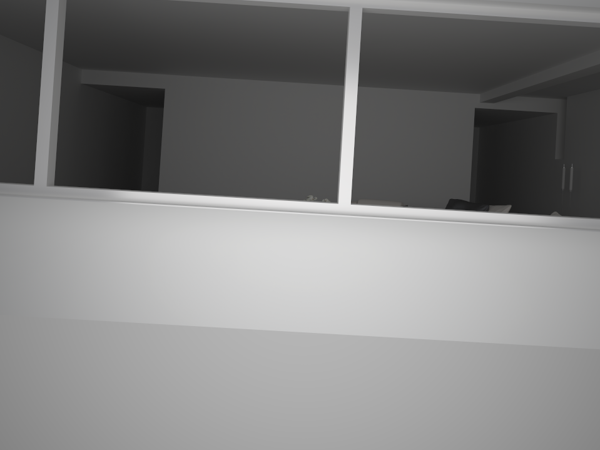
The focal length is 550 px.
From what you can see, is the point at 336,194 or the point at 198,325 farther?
the point at 336,194

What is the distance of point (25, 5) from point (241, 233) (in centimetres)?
325

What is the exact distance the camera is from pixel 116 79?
8.99 meters

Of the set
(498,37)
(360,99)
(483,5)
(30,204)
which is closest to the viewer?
(483,5)

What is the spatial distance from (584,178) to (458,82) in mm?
2392

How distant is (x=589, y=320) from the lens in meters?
3.96

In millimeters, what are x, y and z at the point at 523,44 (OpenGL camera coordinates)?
(2262, 1806, -5358)

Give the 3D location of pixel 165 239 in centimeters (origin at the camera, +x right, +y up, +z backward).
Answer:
(-94, -10, -389)

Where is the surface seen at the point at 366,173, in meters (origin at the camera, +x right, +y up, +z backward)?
(1.11, 0.85, -9.19)

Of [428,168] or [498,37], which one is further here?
[428,168]

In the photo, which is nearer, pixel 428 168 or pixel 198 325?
pixel 198 325

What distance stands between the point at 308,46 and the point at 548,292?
12.0ft

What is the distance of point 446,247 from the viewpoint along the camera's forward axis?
3.90 meters

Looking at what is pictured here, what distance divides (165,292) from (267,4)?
6.85ft

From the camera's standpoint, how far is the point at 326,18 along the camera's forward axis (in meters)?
4.81

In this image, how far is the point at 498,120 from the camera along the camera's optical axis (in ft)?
36.1

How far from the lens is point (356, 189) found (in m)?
9.22

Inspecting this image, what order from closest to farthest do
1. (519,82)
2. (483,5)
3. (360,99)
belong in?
1. (483,5)
2. (519,82)
3. (360,99)

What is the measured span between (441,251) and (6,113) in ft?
18.8

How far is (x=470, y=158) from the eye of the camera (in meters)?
9.17

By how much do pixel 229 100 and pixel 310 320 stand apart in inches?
232

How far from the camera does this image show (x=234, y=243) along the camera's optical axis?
389cm

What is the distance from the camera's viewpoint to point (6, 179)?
7038mm
